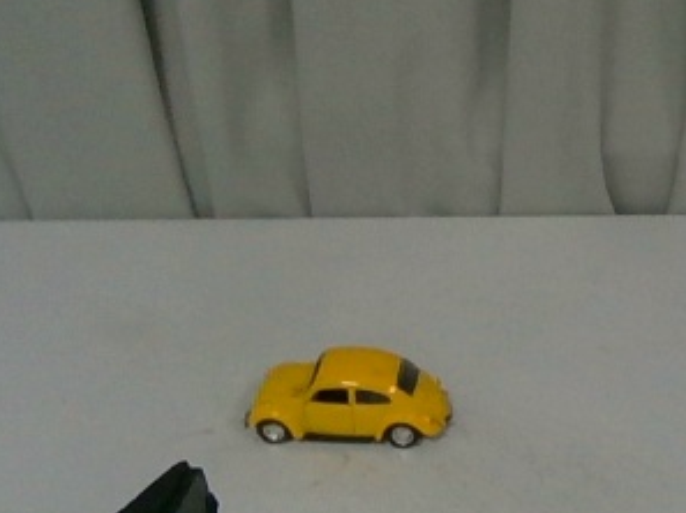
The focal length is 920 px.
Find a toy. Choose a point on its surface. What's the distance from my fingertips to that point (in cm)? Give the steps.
Where the fingertips would meet: at (539, 469), depth ≈ 10.0 cm
Toy: at (361, 391), depth ≈ 46.6 cm
Forward = object depth - fingertip depth = 46.6 - 10.0 = 36.6 cm
Right of the fingertips ≈ -6.1 cm
Down from the fingertips ≈ 4.3 cm
Total distance = √(forward² + right² + down²) = √(36.6² + (-6.1)² + 4.3²) = 37.4 cm
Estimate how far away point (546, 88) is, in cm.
62.0
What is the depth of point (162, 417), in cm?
52.0
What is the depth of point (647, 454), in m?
0.489
